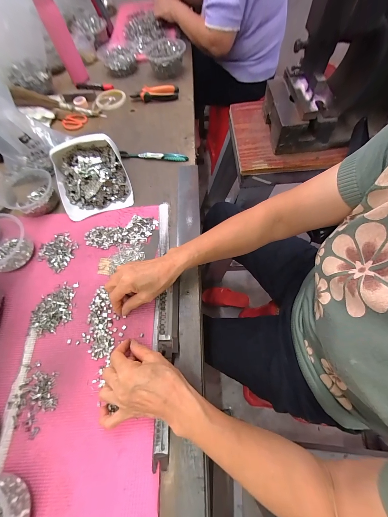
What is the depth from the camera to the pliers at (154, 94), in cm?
67.8
